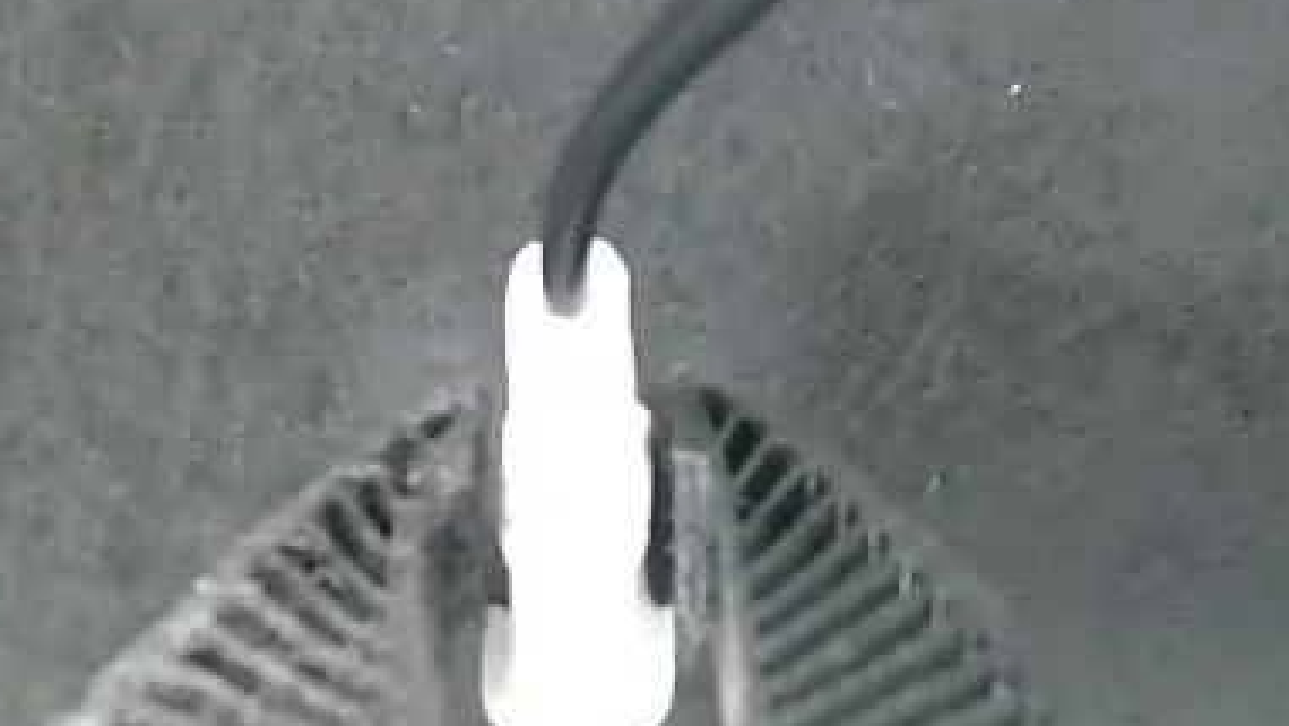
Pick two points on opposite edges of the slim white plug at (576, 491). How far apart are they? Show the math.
Actual size ≈ 1.2 cm
Edges: (500, 491), (652, 491)
Size in pixels = 652 - 500 = 152 px
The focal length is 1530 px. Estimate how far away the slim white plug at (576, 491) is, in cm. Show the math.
Distance = focal length × actual size / size in pixels = 1530 × 1.2 / 152 = 12.1 cm
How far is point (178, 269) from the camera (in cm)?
16.5
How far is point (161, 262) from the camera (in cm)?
16.5
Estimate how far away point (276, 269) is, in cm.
16.5
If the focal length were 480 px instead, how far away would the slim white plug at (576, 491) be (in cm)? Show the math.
Distance = focal length × actual size / size in pixels = 480 × 1.2 / 152 = 3.8 cm
